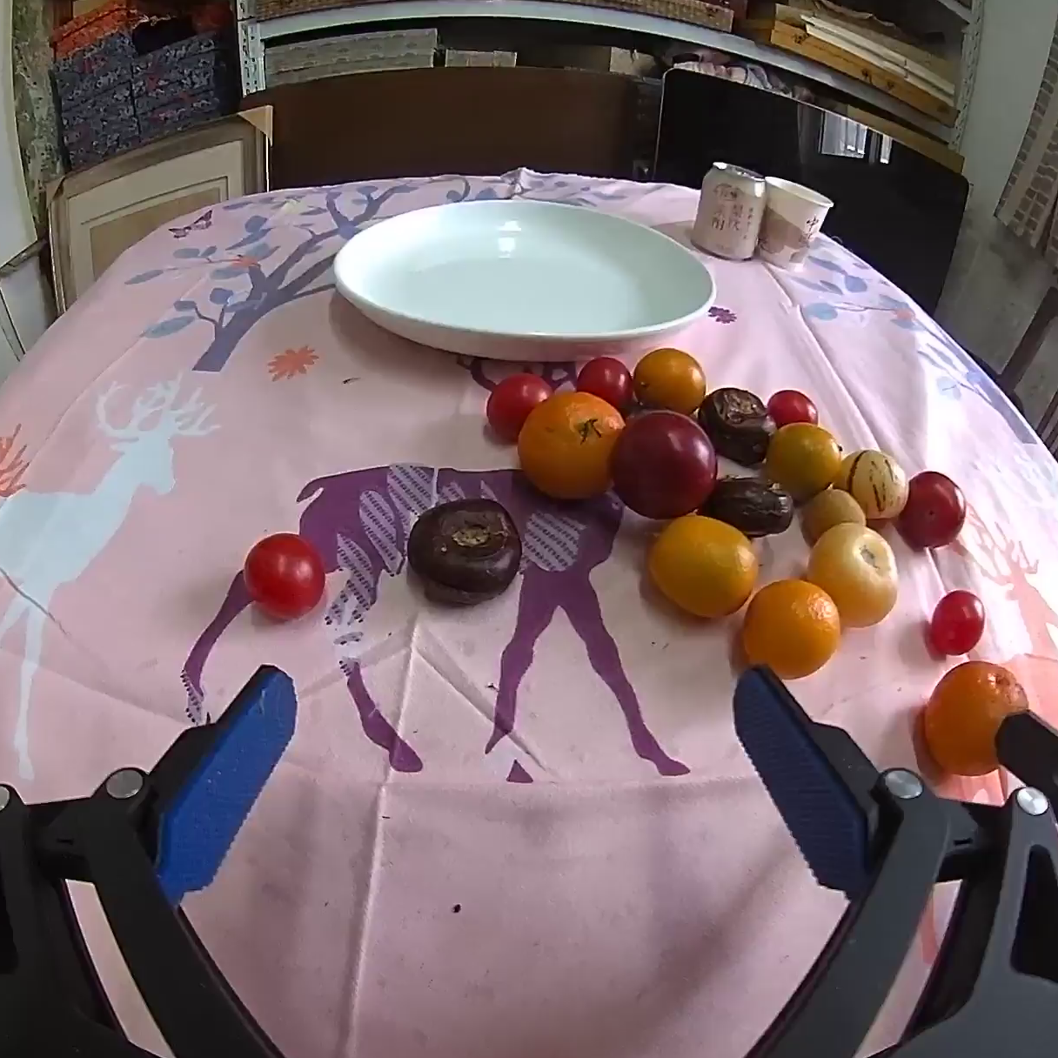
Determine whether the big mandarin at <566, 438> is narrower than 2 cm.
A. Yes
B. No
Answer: B.
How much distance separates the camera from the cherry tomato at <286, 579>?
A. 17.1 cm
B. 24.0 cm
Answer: A.
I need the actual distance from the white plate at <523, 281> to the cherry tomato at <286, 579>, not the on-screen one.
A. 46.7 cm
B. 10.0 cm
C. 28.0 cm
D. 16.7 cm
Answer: C.
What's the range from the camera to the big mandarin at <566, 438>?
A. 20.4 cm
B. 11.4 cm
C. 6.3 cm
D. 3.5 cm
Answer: A.
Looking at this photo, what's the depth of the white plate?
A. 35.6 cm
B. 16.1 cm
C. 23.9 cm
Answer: A.
